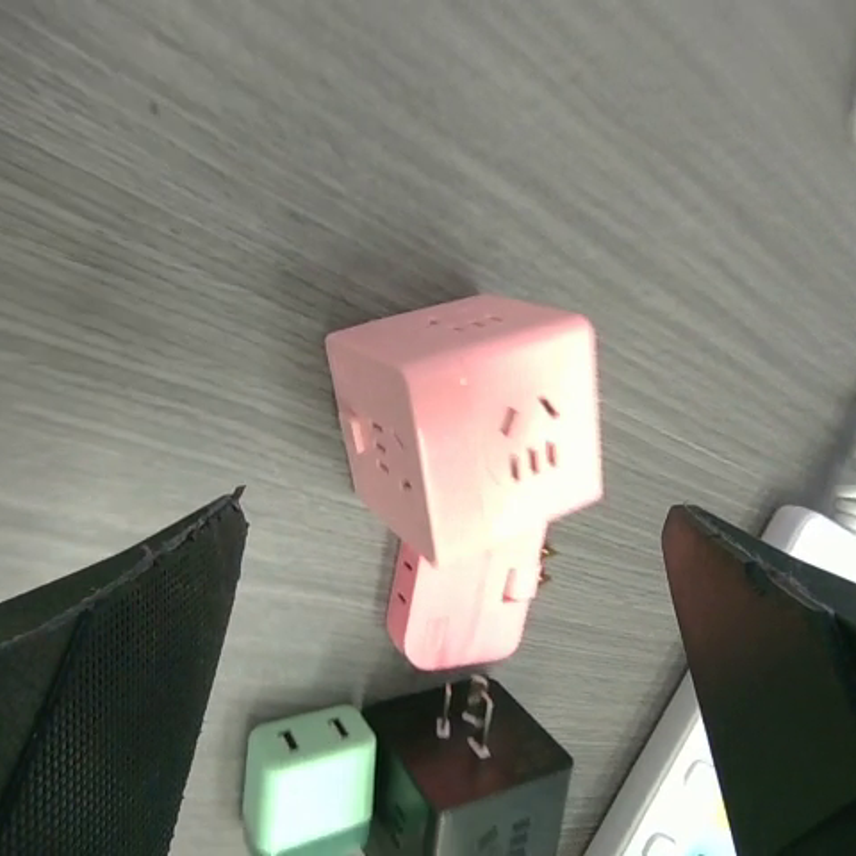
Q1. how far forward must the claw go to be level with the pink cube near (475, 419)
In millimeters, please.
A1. Roughly 38 millimeters.

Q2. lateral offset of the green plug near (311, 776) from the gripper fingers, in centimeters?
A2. Estimate: 5.1 centimeters left.

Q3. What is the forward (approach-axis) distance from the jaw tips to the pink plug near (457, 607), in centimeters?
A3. The pink plug near (457, 607) is 3.2 centimeters ahead.

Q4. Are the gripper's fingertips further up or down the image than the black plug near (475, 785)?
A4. The gripper's fingertips are further up in the image.

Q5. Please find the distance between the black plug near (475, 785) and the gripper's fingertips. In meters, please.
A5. The black plug near (475, 785) is 0.129 meters away.

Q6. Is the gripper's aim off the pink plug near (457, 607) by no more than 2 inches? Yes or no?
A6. no

